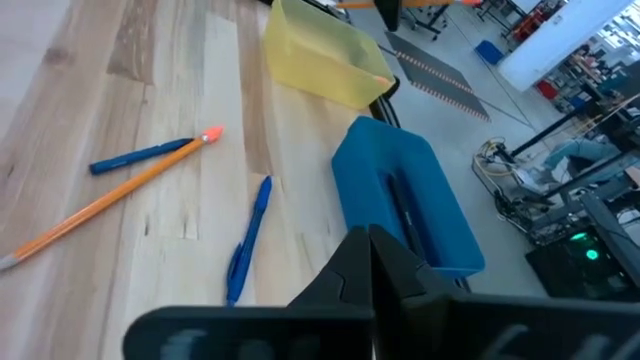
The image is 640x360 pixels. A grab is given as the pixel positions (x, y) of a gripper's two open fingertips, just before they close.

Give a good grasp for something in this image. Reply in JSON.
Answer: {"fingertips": [[243, 199], [274, 213]]}

